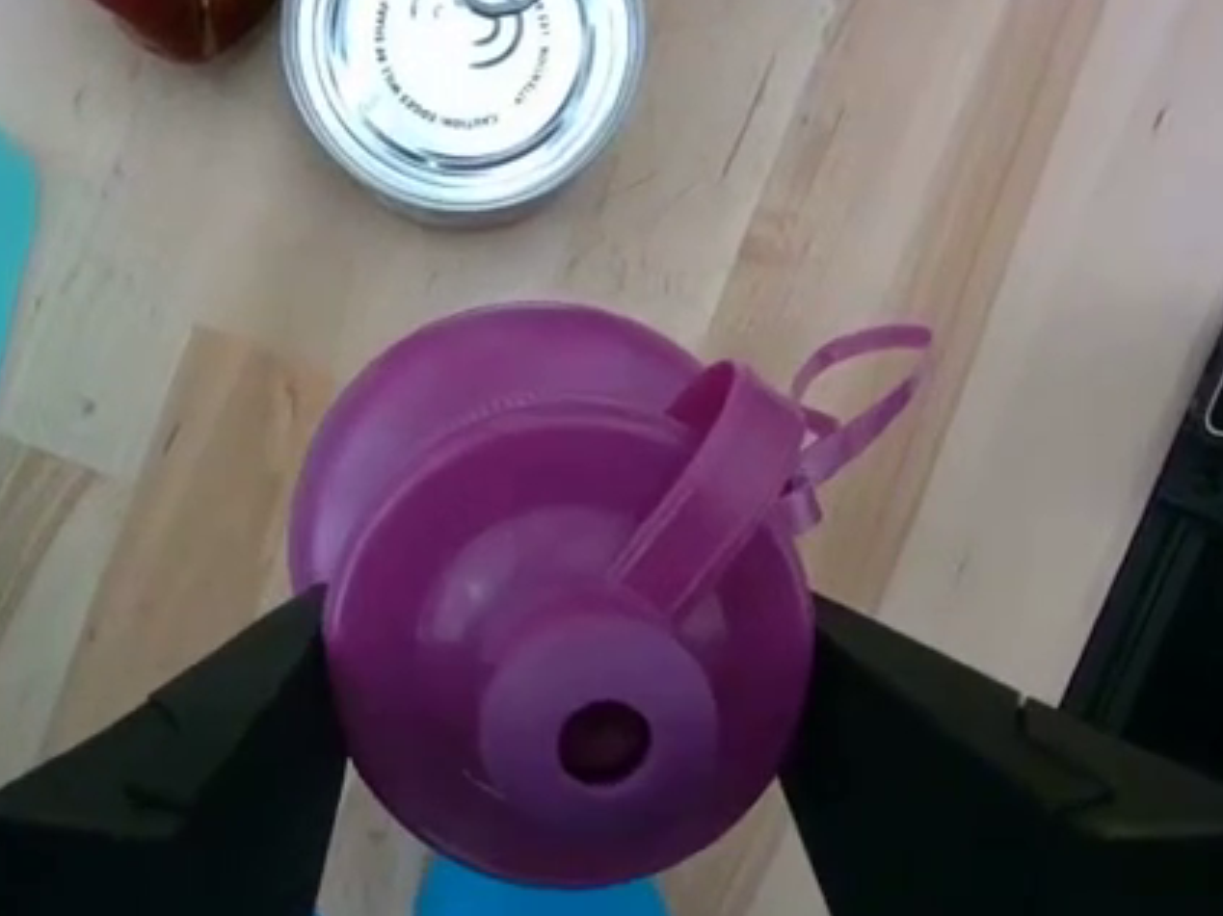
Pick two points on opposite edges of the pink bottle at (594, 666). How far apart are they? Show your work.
Physical size ≈ 6.1 cm
Edges: (581, 886), (615, 315)
Size in the image = √((615 − 581)² + (886 − 315)²) = 572 px
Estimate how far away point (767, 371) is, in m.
0.264
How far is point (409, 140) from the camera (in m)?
0.225
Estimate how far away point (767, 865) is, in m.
0.276
